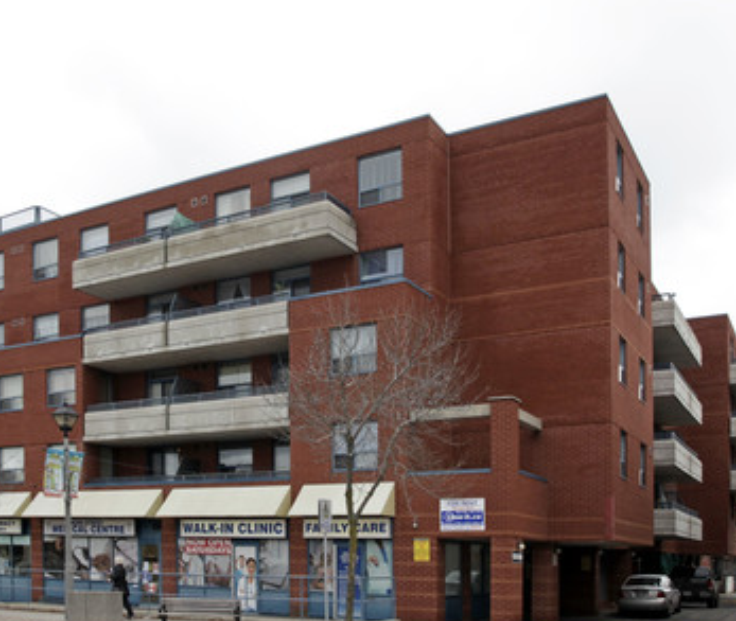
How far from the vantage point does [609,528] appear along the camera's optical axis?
30316mm

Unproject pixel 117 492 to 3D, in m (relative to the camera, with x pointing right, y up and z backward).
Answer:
(-8.08, -5.89, -34.40)

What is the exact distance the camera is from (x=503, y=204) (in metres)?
32.6

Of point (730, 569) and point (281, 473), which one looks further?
point (730, 569)

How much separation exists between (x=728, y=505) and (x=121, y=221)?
32.4 m

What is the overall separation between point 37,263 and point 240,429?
14006mm

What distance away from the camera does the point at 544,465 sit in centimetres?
3133

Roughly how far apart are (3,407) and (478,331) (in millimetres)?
18338

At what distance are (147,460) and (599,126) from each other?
1922cm

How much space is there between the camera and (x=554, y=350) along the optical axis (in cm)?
3139

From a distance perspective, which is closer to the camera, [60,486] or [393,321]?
[60,486]

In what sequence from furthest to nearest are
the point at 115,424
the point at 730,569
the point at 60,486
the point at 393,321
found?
the point at 730,569 > the point at 115,424 > the point at 393,321 > the point at 60,486

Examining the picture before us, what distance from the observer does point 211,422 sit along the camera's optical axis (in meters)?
33.2

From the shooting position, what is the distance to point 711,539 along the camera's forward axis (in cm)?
5184

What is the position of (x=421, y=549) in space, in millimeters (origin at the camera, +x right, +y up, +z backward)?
(1329, -6112, -27848)

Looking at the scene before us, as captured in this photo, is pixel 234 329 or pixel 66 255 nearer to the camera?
pixel 234 329

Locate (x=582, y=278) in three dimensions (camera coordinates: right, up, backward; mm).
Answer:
(6033, 912, -31036)

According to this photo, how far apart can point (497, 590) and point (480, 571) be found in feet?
13.0

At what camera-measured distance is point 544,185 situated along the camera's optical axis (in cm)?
3203

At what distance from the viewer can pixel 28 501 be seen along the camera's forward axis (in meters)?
36.8

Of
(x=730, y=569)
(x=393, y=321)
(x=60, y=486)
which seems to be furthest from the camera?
(x=730, y=569)

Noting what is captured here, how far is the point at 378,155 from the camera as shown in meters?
33.3

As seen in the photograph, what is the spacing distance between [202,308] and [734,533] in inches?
1371
